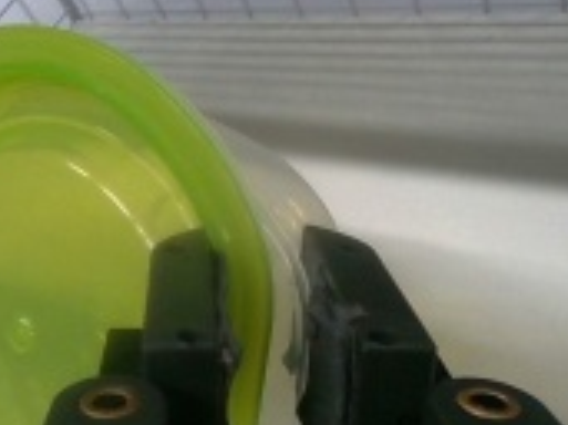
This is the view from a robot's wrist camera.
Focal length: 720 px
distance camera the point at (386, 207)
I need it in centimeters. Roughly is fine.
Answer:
23 cm.
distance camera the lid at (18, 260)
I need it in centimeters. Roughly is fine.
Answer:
13 cm.
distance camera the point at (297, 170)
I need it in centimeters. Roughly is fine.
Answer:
25 cm.
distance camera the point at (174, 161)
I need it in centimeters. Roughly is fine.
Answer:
11 cm.
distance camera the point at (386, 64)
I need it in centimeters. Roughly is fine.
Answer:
27 cm.
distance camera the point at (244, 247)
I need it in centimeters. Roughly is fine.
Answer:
10 cm.
